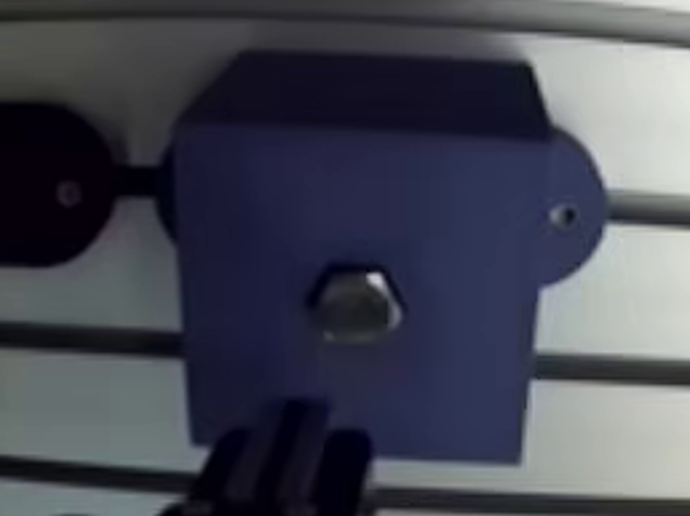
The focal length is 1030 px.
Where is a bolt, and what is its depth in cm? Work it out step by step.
Pixel: (354, 308)
Endpoints: (311, 306), (399, 306)
Size in pixels = 399 - 311 = 88 px
Actual size ~ 1.8 cm
Distance = focal length * actual size / size in pixels = 1030 * 1.8 / 88 = 21.1 cm
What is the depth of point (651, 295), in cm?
28.5
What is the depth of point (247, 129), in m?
0.191
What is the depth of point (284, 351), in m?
0.212
